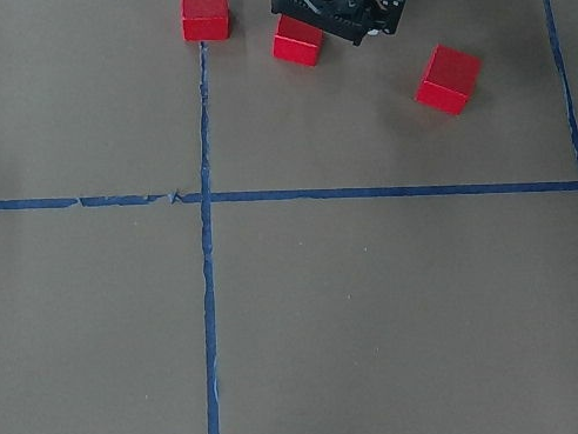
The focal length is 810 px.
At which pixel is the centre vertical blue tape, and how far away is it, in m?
(212, 349), 0.776 m
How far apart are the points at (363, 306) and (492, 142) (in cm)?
23.1
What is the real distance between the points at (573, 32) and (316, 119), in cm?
32.1
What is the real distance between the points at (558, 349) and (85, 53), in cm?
57.3
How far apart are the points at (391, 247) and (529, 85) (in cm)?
25.0
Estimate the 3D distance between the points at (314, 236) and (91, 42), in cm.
32.5
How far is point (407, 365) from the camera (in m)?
0.777
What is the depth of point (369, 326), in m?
0.787
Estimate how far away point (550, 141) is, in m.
0.878
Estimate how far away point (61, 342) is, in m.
0.772
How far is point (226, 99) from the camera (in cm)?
88.0
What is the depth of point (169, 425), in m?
0.747
